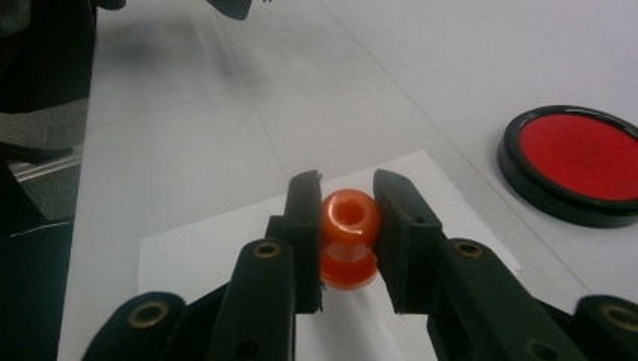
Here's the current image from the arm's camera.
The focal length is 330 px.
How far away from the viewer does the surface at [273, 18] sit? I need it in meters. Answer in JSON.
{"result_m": 0.286}
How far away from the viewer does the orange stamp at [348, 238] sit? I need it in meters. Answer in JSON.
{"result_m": 0.080}
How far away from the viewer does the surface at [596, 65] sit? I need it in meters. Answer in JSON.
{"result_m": 0.214}
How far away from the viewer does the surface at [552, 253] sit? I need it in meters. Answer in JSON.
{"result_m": 0.138}
